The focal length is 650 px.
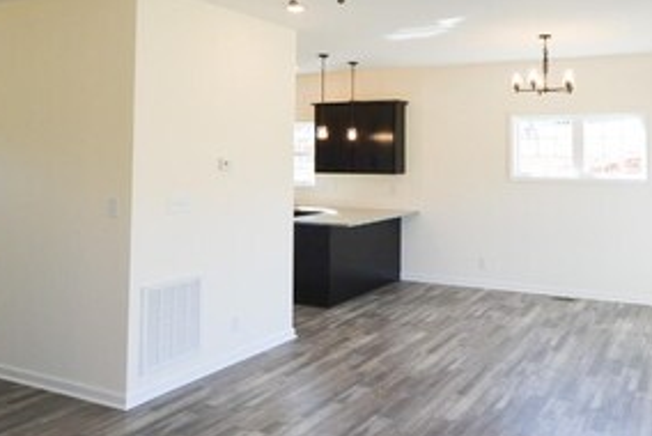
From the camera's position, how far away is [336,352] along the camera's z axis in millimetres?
5544

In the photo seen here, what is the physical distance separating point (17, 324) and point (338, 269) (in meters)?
3.17

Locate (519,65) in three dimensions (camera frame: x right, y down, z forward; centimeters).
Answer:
(232, -183, 740)

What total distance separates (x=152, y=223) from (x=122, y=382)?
1.01m

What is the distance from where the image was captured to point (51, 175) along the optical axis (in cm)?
465

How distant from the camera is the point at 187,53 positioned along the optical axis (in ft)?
15.3

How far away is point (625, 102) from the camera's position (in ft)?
22.3

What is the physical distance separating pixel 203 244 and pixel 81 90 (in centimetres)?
139

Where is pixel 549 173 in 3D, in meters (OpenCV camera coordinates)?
(2.61, -0.54, 7.38)

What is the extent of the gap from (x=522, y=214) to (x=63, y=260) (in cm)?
498

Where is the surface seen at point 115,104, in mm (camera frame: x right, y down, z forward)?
(-1377, -772, 4335)

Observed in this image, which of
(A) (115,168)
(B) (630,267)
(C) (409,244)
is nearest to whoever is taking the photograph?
(A) (115,168)

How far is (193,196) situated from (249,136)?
30.9 inches

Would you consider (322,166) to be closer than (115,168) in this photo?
No

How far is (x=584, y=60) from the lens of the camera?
22.9 ft

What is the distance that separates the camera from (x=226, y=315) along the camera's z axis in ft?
17.1

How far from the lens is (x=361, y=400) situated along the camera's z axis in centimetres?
452

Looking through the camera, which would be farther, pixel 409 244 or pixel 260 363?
pixel 409 244

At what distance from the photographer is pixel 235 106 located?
17.0 ft

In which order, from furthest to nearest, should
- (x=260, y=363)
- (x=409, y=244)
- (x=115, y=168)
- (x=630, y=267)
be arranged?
(x=409, y=244) > (x=630, y=267) > (x=260, y=363) > (x=115, y=168)

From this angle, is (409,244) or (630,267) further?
(409,244)

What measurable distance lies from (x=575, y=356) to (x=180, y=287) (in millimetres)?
3126

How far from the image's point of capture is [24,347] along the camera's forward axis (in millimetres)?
4916
